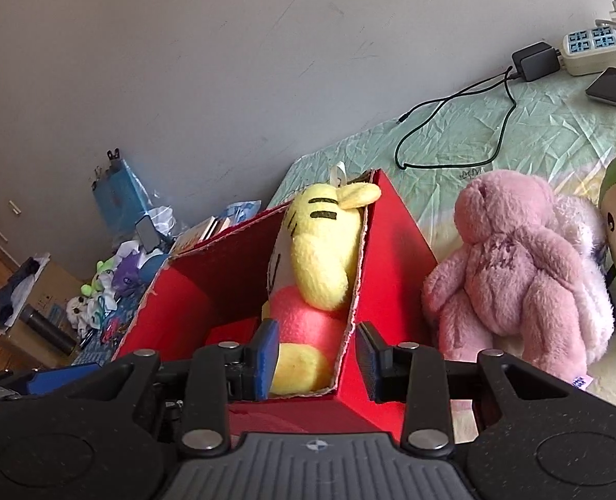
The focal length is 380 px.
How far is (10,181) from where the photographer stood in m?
1.31

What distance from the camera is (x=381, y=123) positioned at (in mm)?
675

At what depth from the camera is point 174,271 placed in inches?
18.06

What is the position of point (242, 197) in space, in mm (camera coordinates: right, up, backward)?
(-163, 129, -948)

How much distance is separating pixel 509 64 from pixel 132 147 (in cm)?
90.7

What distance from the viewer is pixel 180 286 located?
1.511 ft

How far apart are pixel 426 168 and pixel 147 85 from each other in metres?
0.65

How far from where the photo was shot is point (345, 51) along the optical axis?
1.981 feet

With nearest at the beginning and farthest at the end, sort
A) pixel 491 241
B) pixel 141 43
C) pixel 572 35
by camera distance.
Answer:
pixel 491 241 → pixel 572 35 → pixel 141 43

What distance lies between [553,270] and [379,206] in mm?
130

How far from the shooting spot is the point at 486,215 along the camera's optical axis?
21.6 centimetres

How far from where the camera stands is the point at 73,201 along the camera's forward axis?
1230 mm

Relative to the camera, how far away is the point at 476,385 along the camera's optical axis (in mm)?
82

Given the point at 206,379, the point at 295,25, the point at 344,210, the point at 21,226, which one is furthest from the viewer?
the point at 21,226

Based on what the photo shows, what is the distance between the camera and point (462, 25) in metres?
0.50

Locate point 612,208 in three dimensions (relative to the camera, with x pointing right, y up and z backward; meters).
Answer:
(0.204, 0.026, -0.198)

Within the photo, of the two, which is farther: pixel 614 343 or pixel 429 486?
pixel 614 343

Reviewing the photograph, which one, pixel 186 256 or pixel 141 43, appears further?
pixel 141 43

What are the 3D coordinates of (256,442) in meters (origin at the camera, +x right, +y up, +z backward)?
(-0.009, -0.032, -0.058)

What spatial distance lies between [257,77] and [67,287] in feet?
3.43

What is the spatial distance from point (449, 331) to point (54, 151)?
51.43 inches

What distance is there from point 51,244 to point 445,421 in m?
1.99

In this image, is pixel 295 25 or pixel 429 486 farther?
pixel 295 25
